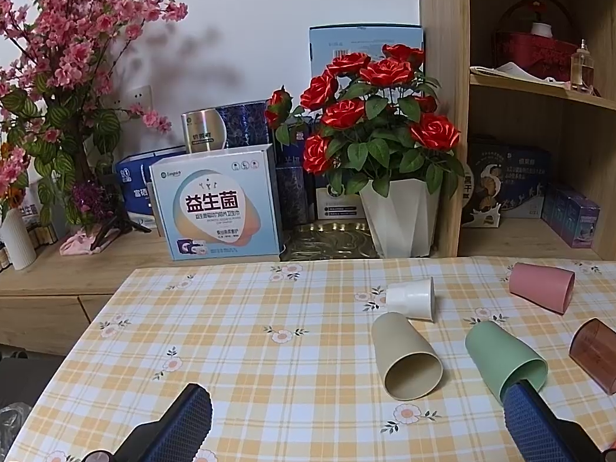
Q: If the green cup at (504, 360) were moved to exactly where the boxed product at (218, 200) is, would it look bigger in the photo?
(A) no
(B) yes
A: A
Q: If the boxed product at (218, 200) were used as a stand-in for the size of the beige cup at (402, 355), would that overestimate or underestimate the size of the beige cup at (402, 355)?
(A) underestimate
(B) overestimate
A: B
Q: From the camera's view, is it untrue that the beige cup at (402, 355) is not to the left of the green cup at (504, 360)?
(A) yes
(B) no
A: A
Q: If each were laid down on its own shelf, which would need the shorter shelf, the red cup at (546, 285) or the boxed product at (218, 200)?
(A) the boxed product
(B) the red cup
A: B
Q: Going sideways from the right border of the picture to the beige cup at (402, 355), would the path cross the boxed product at (218, 200)'s horizontal position?
(A) no
(B) yes
A: A
Q: In the OpenGL convention, where the camera looks down the negative z axis, which object has the more negative z value, the beige cup at (402, 355) or the boxed product at (218, 200)?
(A) the boxed product
(B) the beige cup
A: A
